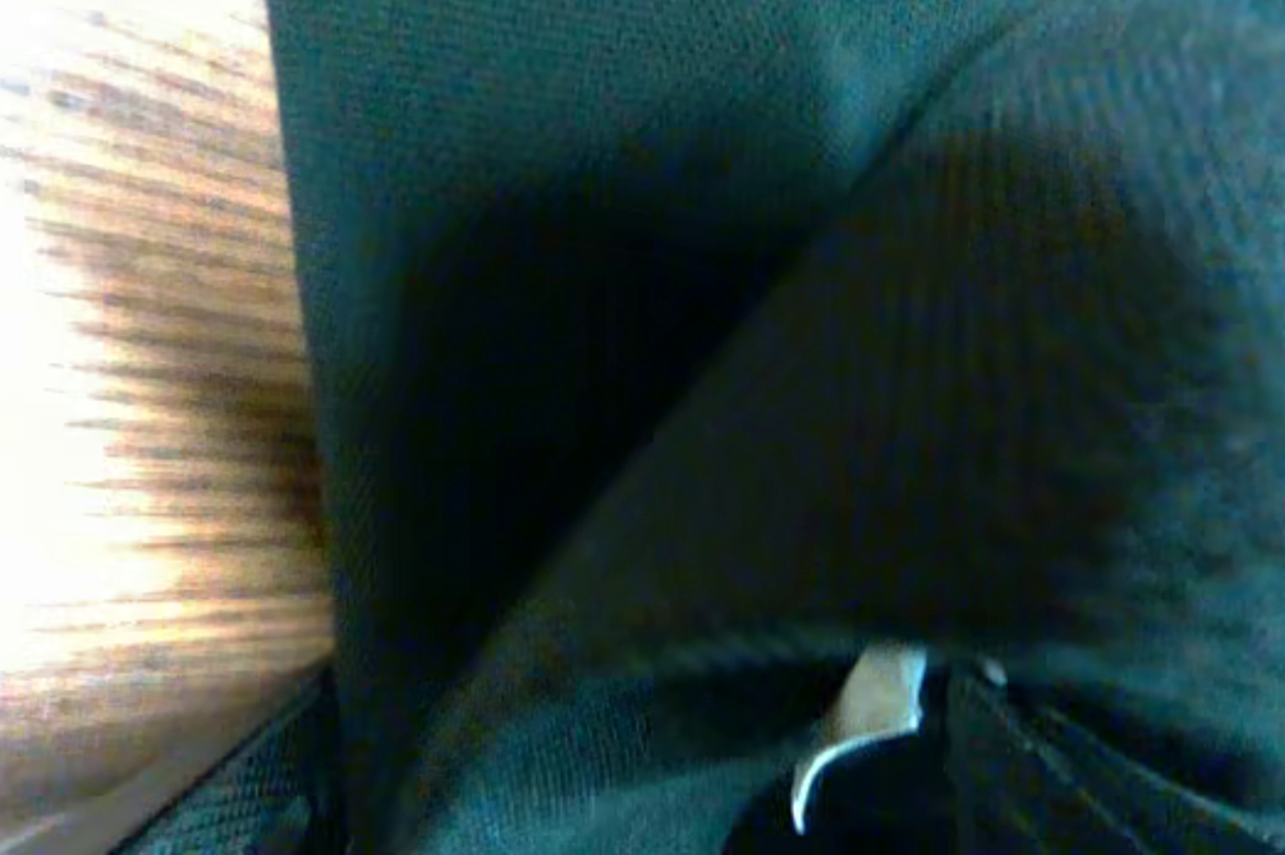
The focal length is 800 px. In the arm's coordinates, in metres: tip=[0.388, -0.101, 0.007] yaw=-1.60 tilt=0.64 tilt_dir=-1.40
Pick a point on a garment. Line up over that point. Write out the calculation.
Garment: pixel (563, 433)
Going straight down, the gripper lands at: (648, 696)
Error right in the picture ~ -0.002 m
Error up in the picture ~ 0.030 m
Picture right, in the arm's axes = (cos(yaw), sin(yaw)) = (cos(-1.60), sin(-1.60)) = (-0.029, -1.000)
Picture up, in the arm's axes = (-sin(yaw), cos(yaw)) = (1.000, -0.029)
Move = error right * picture right + error up * picture up = -0.002 * (-0.029, -1.000) + 0.030 * (1.000, -0.029) = (0.030, 0.001) m
New position = tip + move = (0.388, -0.101) + (0.030, 0.001) = (0.418, -0.100) m
Length of the move = sqrt(0.030**2 + 0.001**2) = 0.030 m
Lined up before the move (within 0.02 m)? 0.030 >= 0.02, so no
